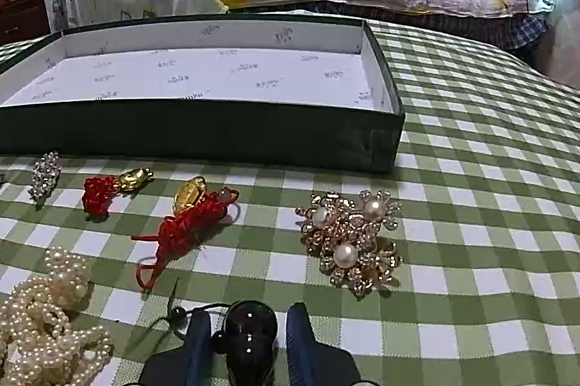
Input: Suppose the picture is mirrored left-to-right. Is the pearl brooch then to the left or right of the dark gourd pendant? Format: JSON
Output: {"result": "left"}
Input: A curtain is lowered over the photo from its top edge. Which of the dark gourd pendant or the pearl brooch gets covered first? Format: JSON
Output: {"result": "the pearl brooch"}
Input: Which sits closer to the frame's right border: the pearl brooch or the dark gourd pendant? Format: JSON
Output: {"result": "the pearl brooch"}
